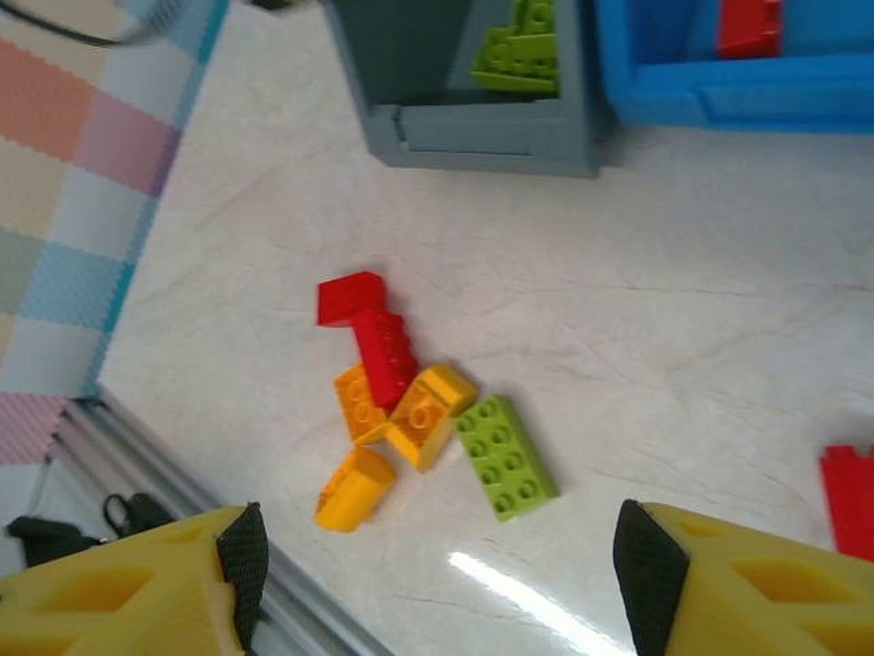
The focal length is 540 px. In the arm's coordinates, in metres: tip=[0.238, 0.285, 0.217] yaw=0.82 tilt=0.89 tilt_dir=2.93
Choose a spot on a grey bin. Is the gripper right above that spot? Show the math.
Grey bin: at (407, 51)
Going straight down, the gripper lands at: (666, 495)
Gap right in the picture ≈ -0.114 m
Gap up in the picture ≈ 0.276 m
Picture right, in the arm's axes = (cos(yaw), sin(yaw)) = (cos(0.82), sin(0.82)) = (0.682, 0.731)
Picture up, in the arm's axes = (-sin(yaw), cos(yaw)) = (-0.731, 0.682)
Move = gap right × picture right + gap up × picture up = -0.114 × (0.682, 0.731) + 0.276 × (-0.731, 0.682) = (-0.280, 0.105) m
Goal = tip + move = (0.238, 0.285) + (-0.280, 0.105) = (-0.042, 0.390) m
Distance to move = √((-0.280)² + 0.105²) = 0.299 m
Lined up (within 0.02 m)? 0.299 ≥ 0.02, so no
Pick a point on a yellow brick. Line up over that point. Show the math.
Yellow brick: at (357, 488)
Going straight down, the gripper lands at: (666, 495)
Gap right in the picture ≈ -0.172 m
Gap up in the picture ≈ 0.004 m
Picture right, in the arm's axes = (cos(yaw), sin(yaw)) = (cos(0.82), sin(0.82)) = (0.682, 0.731)
Picture up, in the arm's axes = (-sin(yaw), cos(yaw)) = (-0.731, 0.682)
Move = gap right × picture right + gap up × picture up = -0.172 × (0.682, 0.731) + 0.004 × (-0.731, 0.682) = (-0.120, -0.123) m
Goal = tip + move = (0.238, 0.285) + (-0.120, -0.123) = (0.118, 0.162) m
Distance to move = √((-0.120)² + (-0.123)²) = 0.172 m
Lined up before the move (within 0.02 m)? 0.172 ≥ 0.02, so no
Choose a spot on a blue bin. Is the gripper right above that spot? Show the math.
Blue bin: at (665, 75)
Going straight down, the gripper lands at: (666, 495)
Gap right in the picture ≈ 0.033 m
Gap up in the picture ≈ 0.184 m
Picture right, in the arm's axes = (cos(yaw), sin(yaw)) = (cos(0.82), sin(0.82)) = (0.682, 0.731)
Picture up, in the arm's axes = (-sin(yaw), cos(yaw)) = (-0.731, 0.682)
Move = gap right × picture right + gap up × picture up = 0.033 × (0.682, 0.731) + 0.184 × (-0.731, 0.682) = (-0.112, 0.150) m
Goal = tip + move = (0.238, 0.285) + (-0.112, 0.150) = (0.126, 0.435) m
Distance to move = √((-0.112)² + 0.150²) = 0.187 m
Lined up (within 0.02 m)? 0.187 ≥ 0.02, so no
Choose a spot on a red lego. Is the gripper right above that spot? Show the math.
Red lego: at (357, 293)
Going straight down, the gripper lands at: (666, 495)
Gap right in the picture ≈ -0.181 m
Gap up in the picture ≈ 0.134 m
Picture right, in the arm's axes = (cos(yaw), sin(yaw)) = (cos(0.82), sin(0.82)) = (0.682, 0.731)
Picture up, in the arm's axes = (-sin(yaw), cos(yaw)) = (-0.731, 0.682)
Move = gap right × picture right + gap up × picture up = -0.181 × (0.682, 0.731) + 0.134 × (-0.731, 0.682) = (-0.221, -0.041) m
Goal = tip + move = (0.238, 0.285) + (-0.221, -0.041) = (0.017, 0.244) m
Distance to move = √((-0.221)² + (-0.041)²) = 0.225 m
Lined up (within 0.02 m)? 0.225 ≥ 0.02, so no
